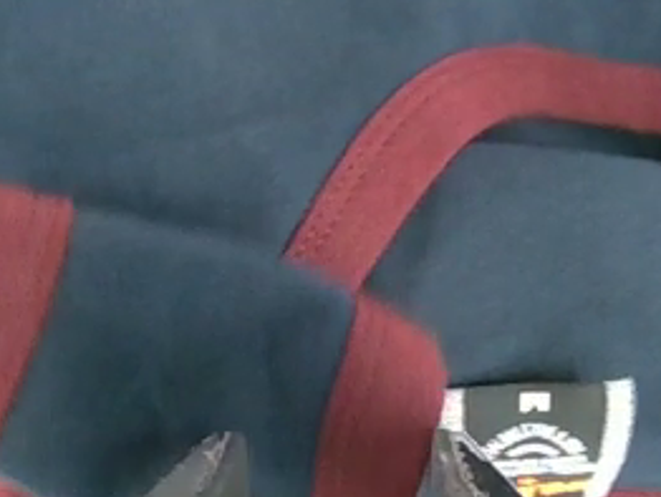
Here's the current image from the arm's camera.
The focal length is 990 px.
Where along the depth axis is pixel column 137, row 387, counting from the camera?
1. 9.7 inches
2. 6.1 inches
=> 2
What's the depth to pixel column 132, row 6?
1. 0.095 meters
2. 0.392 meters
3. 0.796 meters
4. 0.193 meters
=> 4
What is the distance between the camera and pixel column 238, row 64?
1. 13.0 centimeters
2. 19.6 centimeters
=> 2
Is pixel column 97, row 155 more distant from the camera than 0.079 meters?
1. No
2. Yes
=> 2
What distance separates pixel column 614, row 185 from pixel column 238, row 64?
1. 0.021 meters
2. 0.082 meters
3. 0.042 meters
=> 2
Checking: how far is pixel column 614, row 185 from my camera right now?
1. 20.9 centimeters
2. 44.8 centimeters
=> 1
